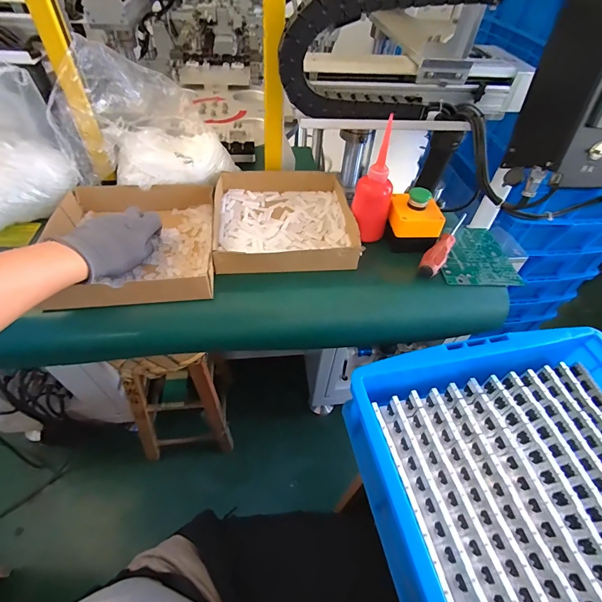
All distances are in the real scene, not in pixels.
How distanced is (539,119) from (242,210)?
44.5cm

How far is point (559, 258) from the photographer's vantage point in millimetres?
1016

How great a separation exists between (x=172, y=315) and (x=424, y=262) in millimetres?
374

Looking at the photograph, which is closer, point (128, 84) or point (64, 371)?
point (128, 84)

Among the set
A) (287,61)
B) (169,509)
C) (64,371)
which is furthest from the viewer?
(169,509)

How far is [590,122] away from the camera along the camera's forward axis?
37.5 cm

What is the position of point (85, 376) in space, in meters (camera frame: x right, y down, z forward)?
(-0.644, 0.225, 1.012)

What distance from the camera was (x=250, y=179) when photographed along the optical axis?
649 mm

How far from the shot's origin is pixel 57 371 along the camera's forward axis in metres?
0.970

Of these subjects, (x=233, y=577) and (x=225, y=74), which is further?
(x=225, y=74)

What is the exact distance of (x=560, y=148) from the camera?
1.297ft

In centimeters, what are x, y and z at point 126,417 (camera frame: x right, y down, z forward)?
(-57.4, 38.3, 111.7)

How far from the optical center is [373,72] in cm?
59.8

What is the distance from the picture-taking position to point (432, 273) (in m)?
0.499

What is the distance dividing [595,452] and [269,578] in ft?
1.666

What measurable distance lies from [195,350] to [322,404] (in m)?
0.853

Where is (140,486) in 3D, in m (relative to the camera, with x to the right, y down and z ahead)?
(-0.534, 0.619, 1.127)

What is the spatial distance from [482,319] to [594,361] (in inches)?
7.98

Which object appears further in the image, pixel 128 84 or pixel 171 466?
pixel 171 466

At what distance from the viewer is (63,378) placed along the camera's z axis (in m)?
0.988

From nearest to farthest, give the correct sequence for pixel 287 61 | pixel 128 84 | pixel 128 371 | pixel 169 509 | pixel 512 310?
pixel 287 61 → pixel 128 84 → pixel 128 371 → pixel 169 509 → pixel 512 310

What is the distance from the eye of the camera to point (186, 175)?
1.889ft

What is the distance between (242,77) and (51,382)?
1.051m
